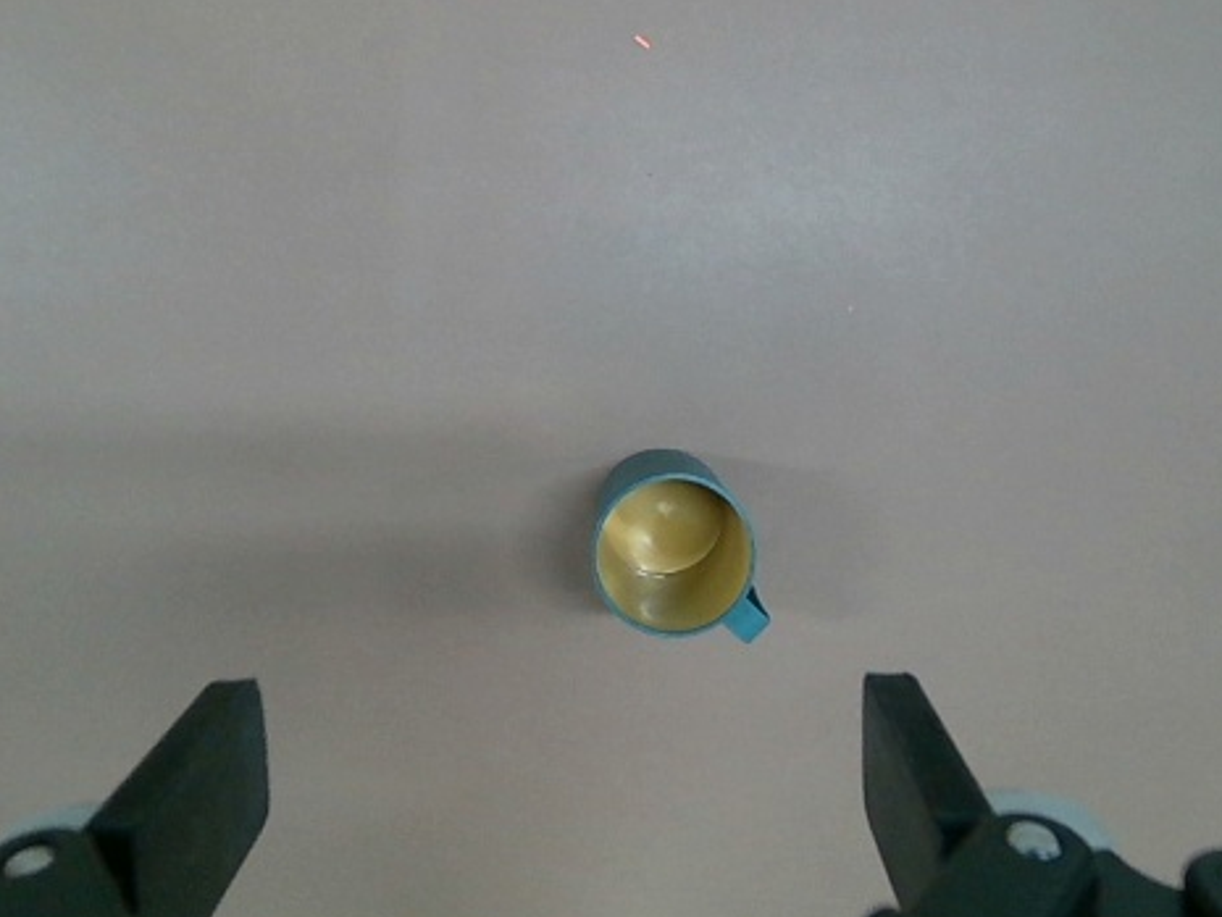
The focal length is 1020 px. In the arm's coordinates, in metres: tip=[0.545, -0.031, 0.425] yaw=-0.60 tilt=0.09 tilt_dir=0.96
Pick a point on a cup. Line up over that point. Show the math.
Cup: at (671, 547)
Spot straight below the gripper: (605, 410)
Offset right in the image ~ 0.037 m
Offset up in the image ~ -0.080 m
Image right, in the arm's axes = (cos(yaw), sin(yaw)) = (cos(-0.60), sin(-0.60)) = (0.825, -0.565)
Image up, in the arm's axes = (-sin(yaw), cos(yaw)) = (0.565, 0.825)
Move = offset right * image right + offset up * image up = 0.037 * (0.825, -0.565) + (-0.080) * (0.565, 0.825) = (-0.015, -0.087) m
Target = tip + move = (0.545, -0.031) + (-0.015, -0.087) = (0.530, -0.118) m
Length of the move = sqrt((-0.015)**2 + (-0.087)**2) = 0.088 m
Lined up before moving (within 0.02 m)? 0.088 >= 0.02, so no
